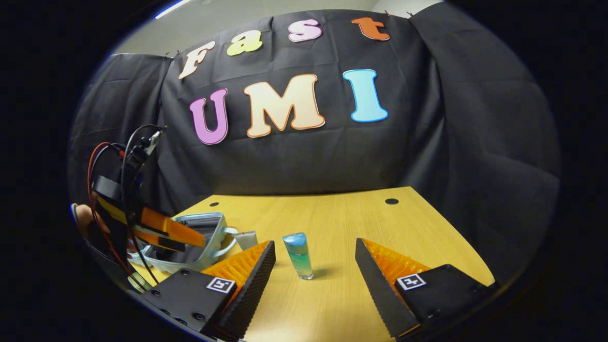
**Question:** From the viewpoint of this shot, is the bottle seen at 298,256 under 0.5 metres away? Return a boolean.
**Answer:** True

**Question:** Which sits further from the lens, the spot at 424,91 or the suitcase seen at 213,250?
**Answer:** The spot at 424,91

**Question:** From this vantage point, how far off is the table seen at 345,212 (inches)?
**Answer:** ~23.5 inches

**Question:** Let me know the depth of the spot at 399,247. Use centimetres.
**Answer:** ~34.4 centimetres

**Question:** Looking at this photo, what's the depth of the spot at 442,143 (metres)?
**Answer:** ~0.611 metres

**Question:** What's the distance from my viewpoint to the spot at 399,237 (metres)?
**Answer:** ~0.381 metres

